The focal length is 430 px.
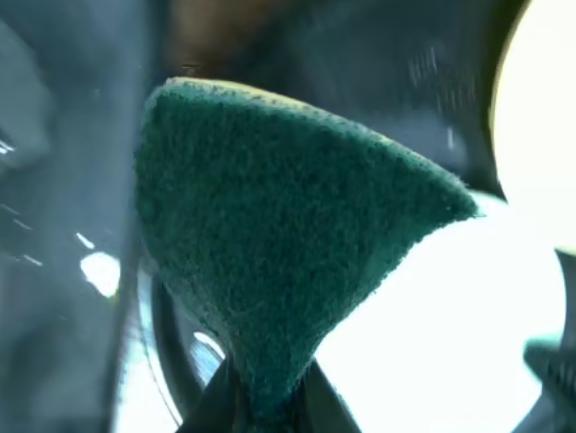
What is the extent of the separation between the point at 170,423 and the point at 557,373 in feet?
0.744

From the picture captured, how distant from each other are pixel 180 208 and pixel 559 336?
289 millimetres

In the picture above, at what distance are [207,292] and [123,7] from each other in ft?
0.511

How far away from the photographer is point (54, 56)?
178 millimetres

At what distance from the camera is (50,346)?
21.3cm

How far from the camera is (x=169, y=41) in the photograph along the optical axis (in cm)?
18.7

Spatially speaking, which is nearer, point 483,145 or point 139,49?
point 139,49

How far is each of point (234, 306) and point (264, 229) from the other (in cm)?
1.5

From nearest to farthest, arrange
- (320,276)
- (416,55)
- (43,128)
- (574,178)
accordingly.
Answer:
(320,276) → (43,128) → (416,55) → (574,178)

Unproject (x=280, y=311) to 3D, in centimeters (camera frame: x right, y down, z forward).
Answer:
(-0.1, 1.7, 7.4)

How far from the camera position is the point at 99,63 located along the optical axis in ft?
0.601

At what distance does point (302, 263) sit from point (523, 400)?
293mm

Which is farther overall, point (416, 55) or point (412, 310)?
point (412, 310)

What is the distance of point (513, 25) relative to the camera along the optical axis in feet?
0.722

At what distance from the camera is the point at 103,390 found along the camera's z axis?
22.7 centimetres

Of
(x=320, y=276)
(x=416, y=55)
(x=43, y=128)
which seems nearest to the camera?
(x=320, y=276)

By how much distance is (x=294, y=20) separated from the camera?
0.636 ft

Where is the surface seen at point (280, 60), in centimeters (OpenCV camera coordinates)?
(-0.4, -7.3, 19.9)

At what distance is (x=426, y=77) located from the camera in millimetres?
218

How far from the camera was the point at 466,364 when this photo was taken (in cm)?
27.3

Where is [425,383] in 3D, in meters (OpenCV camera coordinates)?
(0.086, 0.106, 0.271)

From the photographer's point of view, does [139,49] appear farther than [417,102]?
No

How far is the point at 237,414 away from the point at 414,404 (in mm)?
243
